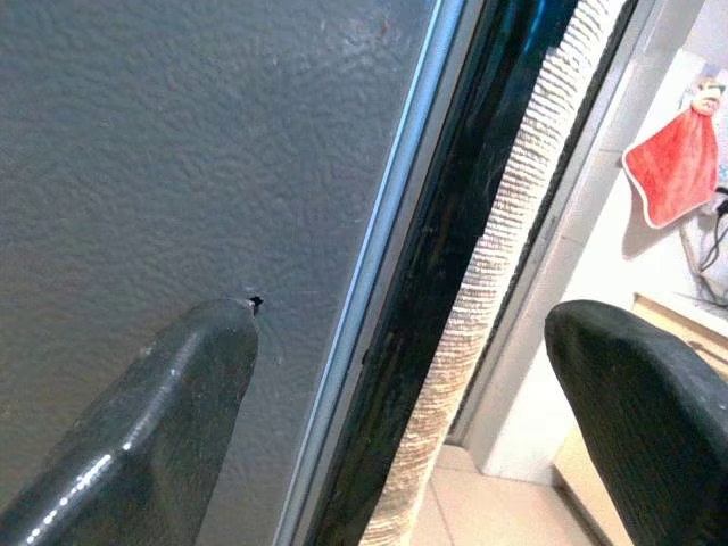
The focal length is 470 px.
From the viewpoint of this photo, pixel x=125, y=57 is 8.7 cm away.
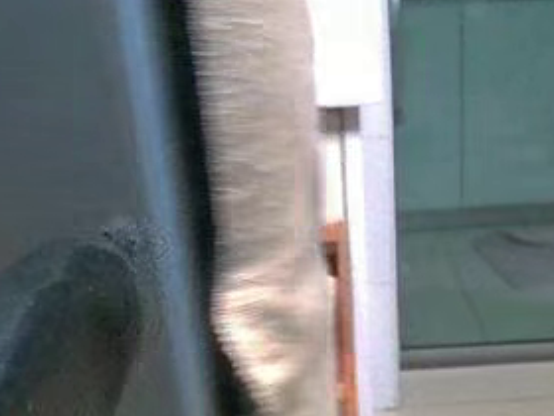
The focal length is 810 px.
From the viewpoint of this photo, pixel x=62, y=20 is 22.0 cm away.
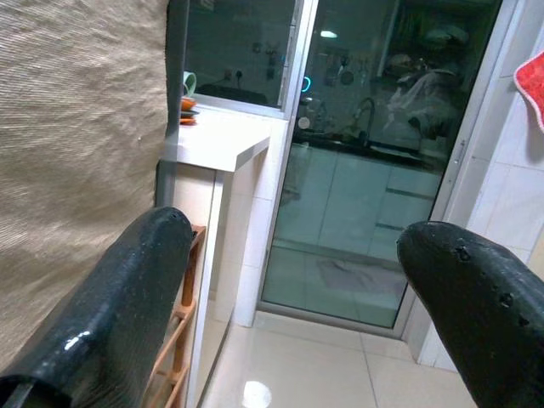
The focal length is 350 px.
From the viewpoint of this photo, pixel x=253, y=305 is 120.7 cm away.
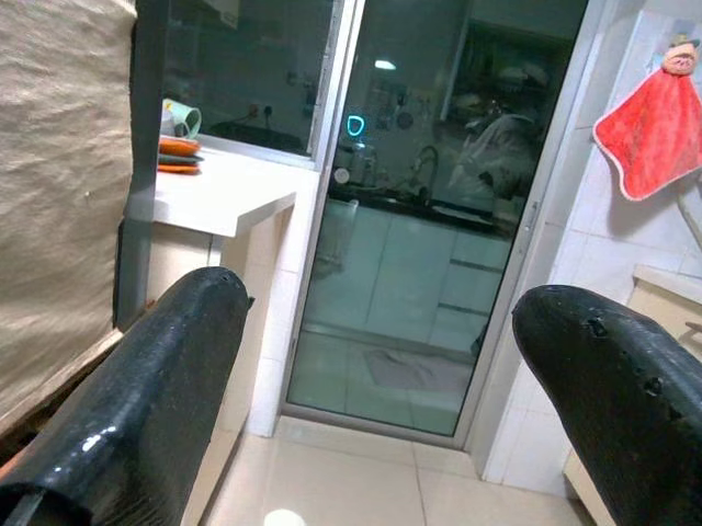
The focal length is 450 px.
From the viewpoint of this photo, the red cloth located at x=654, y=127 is 90.4 cm away.
